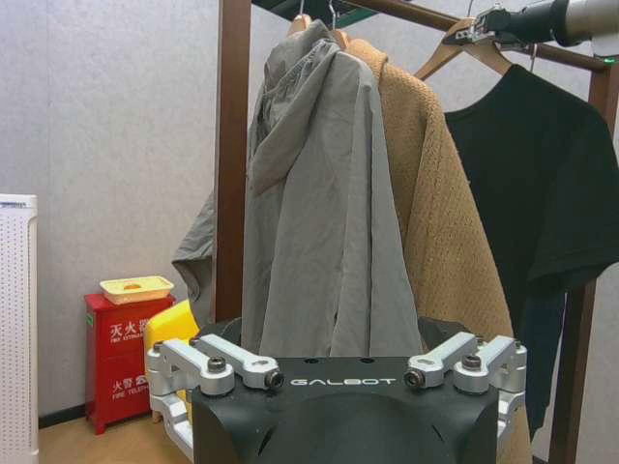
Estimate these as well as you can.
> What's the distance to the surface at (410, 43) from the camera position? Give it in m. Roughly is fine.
1.58 m.
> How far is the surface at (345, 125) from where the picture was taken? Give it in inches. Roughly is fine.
15 in.
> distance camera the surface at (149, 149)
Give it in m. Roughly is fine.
1.59 m.
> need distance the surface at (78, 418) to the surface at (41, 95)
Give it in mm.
1343 mm.
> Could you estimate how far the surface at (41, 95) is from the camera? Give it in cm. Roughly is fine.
131 cm.
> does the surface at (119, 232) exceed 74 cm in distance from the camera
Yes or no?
Yes.
